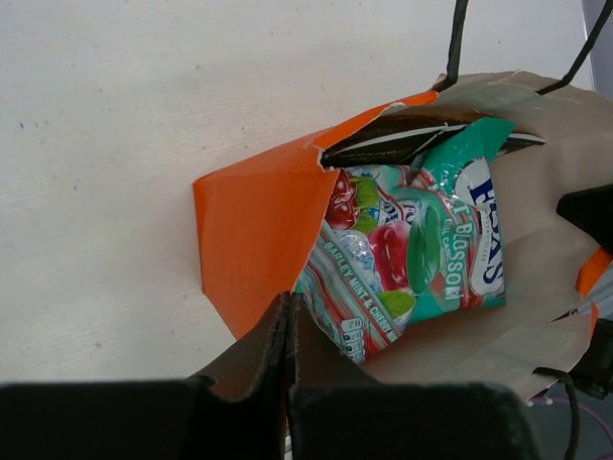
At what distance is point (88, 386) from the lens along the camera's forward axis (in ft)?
0.11

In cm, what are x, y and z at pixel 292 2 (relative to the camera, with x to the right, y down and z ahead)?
(-1.4, -23.9, 41.0)

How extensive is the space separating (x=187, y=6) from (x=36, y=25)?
0.13 meters

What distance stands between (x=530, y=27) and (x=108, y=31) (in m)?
0.54

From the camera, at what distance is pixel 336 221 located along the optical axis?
0.662ft

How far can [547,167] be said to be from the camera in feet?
0.83

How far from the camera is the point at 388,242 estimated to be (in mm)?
211

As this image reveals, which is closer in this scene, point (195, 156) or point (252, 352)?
point (252, 352)

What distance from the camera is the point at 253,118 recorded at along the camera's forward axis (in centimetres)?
40.1

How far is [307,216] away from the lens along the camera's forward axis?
0.495ft

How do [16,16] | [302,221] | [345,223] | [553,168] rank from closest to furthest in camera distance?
[302,221], [345,223], [553,168], [16,16]

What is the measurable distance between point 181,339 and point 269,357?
13.11 inches

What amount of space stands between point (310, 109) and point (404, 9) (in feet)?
0.58

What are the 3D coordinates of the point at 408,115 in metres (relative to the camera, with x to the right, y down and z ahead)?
(0.055, -0.062, 0.211)

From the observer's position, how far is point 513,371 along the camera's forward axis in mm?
221

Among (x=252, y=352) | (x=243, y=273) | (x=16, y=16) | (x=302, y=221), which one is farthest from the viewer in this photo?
(x=16, y=16)

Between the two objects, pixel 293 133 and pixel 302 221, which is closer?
pixel 302 221

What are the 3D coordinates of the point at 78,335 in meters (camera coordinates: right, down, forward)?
(-0.205, 0.095, 0.354)

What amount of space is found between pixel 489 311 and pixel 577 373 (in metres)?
0.29

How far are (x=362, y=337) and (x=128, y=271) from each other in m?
0.25

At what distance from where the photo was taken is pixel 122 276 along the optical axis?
36.4 centimetres

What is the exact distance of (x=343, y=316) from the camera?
216 mm
